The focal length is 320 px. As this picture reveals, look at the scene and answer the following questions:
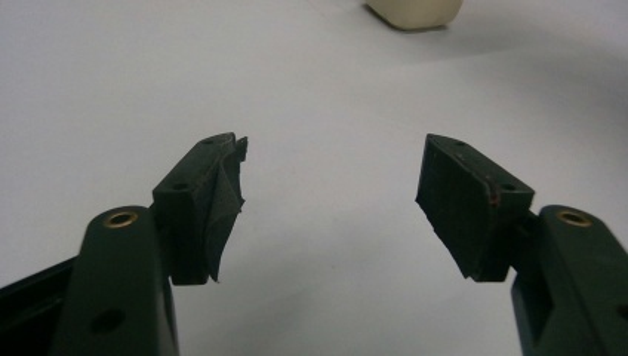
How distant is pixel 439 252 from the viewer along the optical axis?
15.5cm

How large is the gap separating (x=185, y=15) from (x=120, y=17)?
5.1 cm

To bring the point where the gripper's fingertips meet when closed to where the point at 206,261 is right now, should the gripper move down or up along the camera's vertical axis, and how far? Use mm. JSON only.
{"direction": "down", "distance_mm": 26}

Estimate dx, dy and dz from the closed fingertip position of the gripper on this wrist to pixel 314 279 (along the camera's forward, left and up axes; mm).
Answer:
(31, 4, -48)

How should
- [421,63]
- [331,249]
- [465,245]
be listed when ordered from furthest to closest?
[421,63]
[331,249]
[465,245]

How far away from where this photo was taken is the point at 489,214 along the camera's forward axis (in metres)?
0.077

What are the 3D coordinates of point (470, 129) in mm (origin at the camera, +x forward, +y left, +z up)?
(224, -109, 34)

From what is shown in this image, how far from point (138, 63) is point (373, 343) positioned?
0.747 feet

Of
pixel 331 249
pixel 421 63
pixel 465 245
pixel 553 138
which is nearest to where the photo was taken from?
pixel 465 245

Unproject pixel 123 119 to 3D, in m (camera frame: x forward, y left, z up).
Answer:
(0.186, 0.111, 0.034)

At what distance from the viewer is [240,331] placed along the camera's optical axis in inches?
4.76

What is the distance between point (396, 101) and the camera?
23.4cm

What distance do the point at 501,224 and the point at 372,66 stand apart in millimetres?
212

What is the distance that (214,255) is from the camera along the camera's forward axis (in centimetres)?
8.7

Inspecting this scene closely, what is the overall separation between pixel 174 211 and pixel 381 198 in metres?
0.120

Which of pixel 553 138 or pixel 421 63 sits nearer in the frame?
pixel 553 138

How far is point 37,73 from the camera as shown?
202 millimetres

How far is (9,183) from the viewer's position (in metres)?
0.149

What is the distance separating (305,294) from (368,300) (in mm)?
26

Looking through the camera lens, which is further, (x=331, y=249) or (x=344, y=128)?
(x=344, y=128)

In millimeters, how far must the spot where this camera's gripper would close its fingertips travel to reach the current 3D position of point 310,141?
89

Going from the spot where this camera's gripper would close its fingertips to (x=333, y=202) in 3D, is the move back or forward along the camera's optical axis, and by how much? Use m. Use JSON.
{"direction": "forward", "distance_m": 0.059}

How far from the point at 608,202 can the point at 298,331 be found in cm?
20.3

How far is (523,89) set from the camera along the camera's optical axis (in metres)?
0.271

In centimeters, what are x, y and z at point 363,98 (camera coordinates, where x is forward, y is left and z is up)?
(23.1, -3.5, 5.7)

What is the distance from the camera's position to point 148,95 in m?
0.202

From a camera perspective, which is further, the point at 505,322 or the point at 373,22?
the point at 373,22
